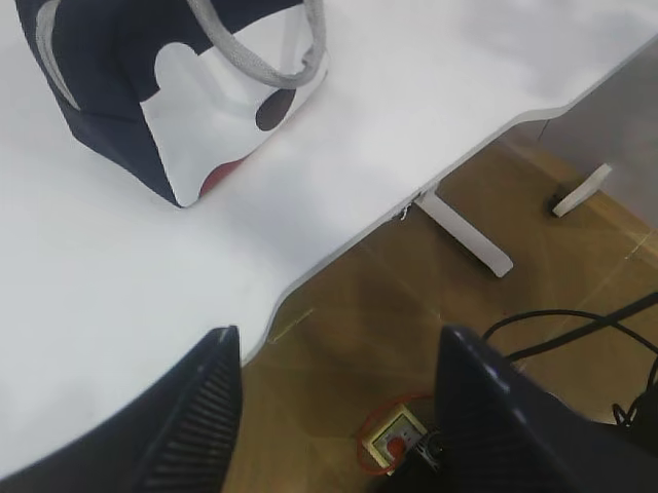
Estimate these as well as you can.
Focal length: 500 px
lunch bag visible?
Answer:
Yes
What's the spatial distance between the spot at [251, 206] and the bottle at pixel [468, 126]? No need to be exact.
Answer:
Not in view
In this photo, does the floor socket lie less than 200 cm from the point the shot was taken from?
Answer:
Yes
